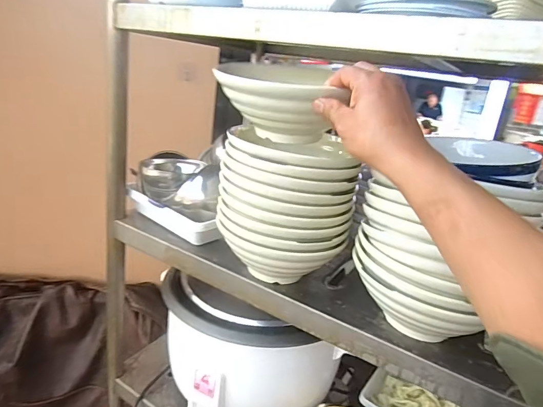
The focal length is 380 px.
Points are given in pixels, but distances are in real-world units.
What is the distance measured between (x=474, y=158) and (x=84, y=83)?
4.292 ft

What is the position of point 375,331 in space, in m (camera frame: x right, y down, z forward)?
(0.145, 0.177, 0.546)

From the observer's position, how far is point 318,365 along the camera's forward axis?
0.858 meters

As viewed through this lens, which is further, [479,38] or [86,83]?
[86,83]

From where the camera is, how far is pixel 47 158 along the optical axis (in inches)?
52.96

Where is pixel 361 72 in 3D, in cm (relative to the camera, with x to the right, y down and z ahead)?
(8.8, -12.9, 36.8)

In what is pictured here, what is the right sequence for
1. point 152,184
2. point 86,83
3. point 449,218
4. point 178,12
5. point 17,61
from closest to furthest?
point 449,218, point 178,12, point 152,184, point 17,61, point 86,83

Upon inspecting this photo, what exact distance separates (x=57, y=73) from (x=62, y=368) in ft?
3.148

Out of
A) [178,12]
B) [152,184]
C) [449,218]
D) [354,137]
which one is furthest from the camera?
[152,184]

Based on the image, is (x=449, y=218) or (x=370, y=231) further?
(x=370, y=231)

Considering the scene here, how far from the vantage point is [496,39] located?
0.371 m

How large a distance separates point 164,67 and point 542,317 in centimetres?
100.8

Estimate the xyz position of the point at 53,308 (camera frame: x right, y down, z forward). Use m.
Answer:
(-0.677, 0.325, 1.187)

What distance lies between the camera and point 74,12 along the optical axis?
1194 mm

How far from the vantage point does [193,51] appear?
1.050 meters

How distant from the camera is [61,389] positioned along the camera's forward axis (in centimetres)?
120.2

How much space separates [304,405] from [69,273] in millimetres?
1086

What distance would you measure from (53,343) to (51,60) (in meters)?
0.906

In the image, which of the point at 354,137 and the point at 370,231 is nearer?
the point at 354,137

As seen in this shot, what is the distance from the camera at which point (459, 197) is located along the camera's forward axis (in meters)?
0.314

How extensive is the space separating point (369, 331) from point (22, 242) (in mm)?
1322

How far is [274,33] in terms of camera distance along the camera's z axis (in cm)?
48.6

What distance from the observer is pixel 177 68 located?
1.050 m
